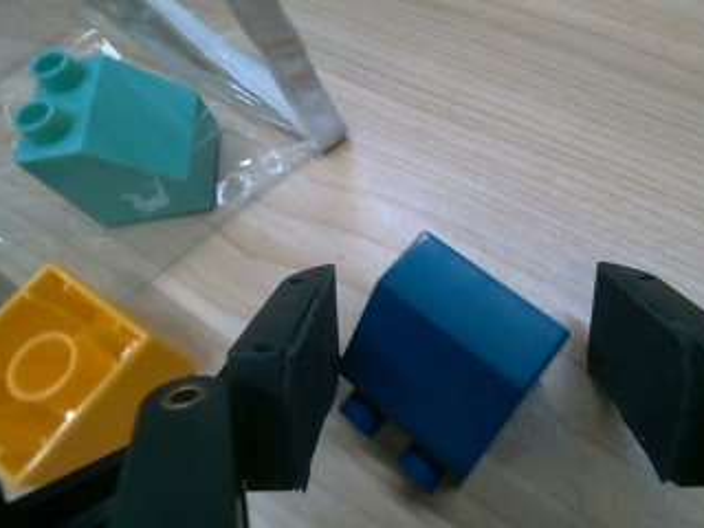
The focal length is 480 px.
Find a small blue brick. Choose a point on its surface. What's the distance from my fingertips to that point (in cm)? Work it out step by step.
Where the fingertips would meet: at (461, 292), depth: about 11.2 cm
Small blue brick: at (454, 357), depth: about 8.6 cm
Ahead = object depth - fingertip depth = 8.6 - 11.2 = -2.6 cm
Right of the fingertips: about -0.3 cm
Down from the fingertips: about 1.0 cm
Total distance = sqrt(ahead^2 + right^2 + down^2) = sqrt((-2.6)^2 + (-0.3)^2 + 1.0^2) = 2.8 cm
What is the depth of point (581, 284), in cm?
11.4
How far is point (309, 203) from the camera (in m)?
0.130
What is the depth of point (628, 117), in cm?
13.6
